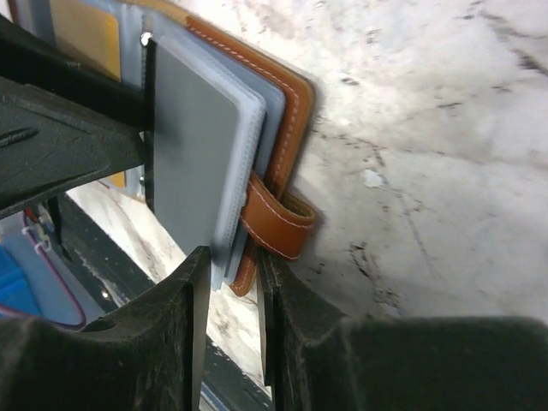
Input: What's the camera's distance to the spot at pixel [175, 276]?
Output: 10.5cm
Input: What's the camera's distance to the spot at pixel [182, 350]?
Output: 8.1cm
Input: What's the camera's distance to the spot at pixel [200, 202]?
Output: 14.3cm
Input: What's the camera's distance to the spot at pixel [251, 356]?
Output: 19.8cm
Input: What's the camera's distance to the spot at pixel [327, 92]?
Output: 10.5cm
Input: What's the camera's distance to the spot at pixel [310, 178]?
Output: 12.2cm
